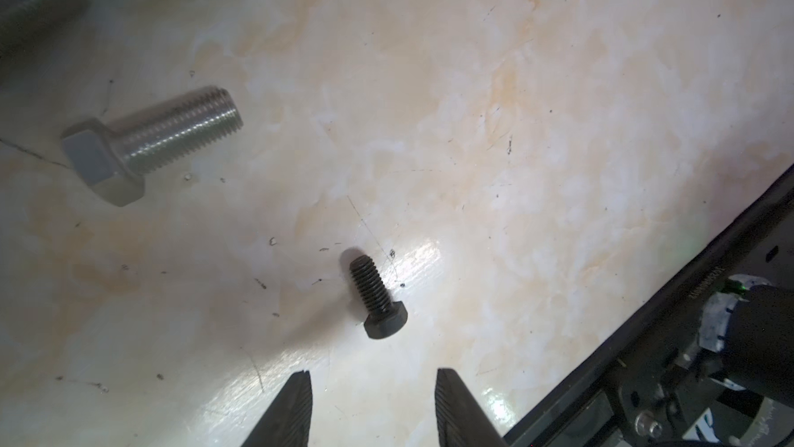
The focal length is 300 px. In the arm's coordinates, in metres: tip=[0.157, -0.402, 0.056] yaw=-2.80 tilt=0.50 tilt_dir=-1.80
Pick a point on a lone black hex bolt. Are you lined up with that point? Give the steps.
Lone black hex bolt: pixel (378, 300)
Where the gripper would land: (339, 334)
Gap right in the picture ≈ 0.016 m
Gap up in the picture ≈ 0.017 m
Picture right, in the arm's axes = (cos(yaw), sin(yaw)) = (cos(-2.80), sin(-2.80)) = (-0.942, -0.335)
Picture up, in the arm's axes = (-sin(yaw), cos(yaw)) = (0.335, -0.942)
Move = gap right · picture right + gap up · picture up = 0.016 · (-0.942, -0.335) + 0.017 · (0.335, -0.942) = (-0.009, -0.021) m
New position = tip + move = (0.157, -0.402) + (-0.009, -0.021) = (0.148, -0.423) m
Distance to move = √((-0.009)² + (-0.021)²) = 0.023 m
Lined up (within 0.02 m)? 0.023 ≥ 0.02, so no
